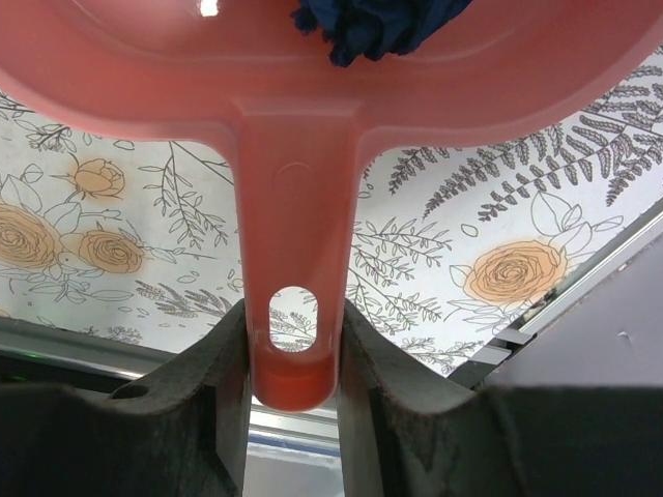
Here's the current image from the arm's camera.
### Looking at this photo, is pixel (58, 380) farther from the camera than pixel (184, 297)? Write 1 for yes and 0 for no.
1

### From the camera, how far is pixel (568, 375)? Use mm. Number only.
292

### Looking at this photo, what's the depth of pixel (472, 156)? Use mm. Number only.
159

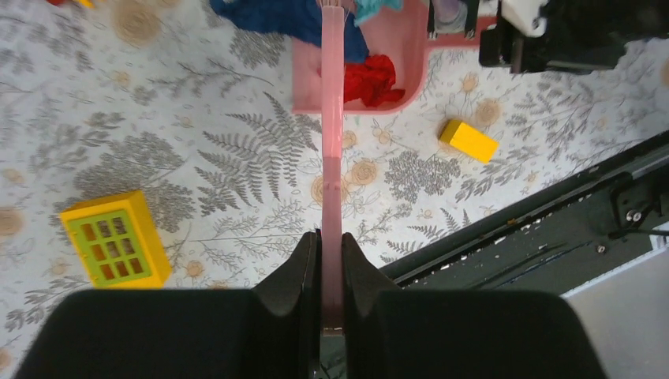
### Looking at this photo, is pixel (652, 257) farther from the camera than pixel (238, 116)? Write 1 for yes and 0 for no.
1

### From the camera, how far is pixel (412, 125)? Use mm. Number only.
358

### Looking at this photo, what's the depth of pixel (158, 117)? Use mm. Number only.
326

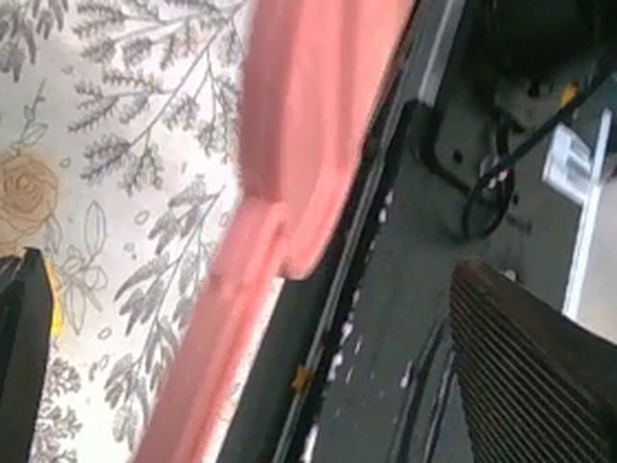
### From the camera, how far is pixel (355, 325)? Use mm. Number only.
419

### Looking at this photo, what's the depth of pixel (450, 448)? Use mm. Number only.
432

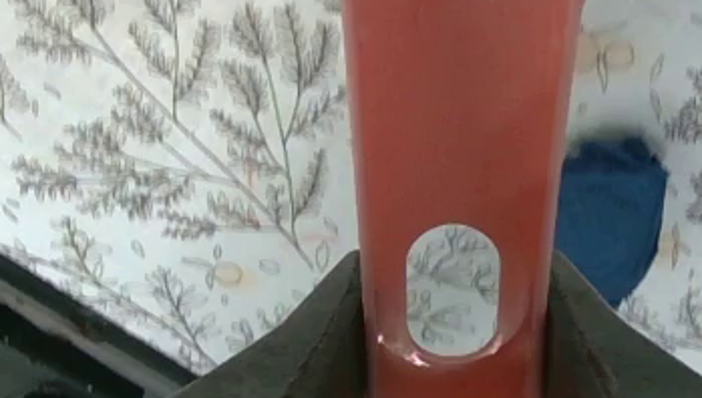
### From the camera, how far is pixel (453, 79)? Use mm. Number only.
101

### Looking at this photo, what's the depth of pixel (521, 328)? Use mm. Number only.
120

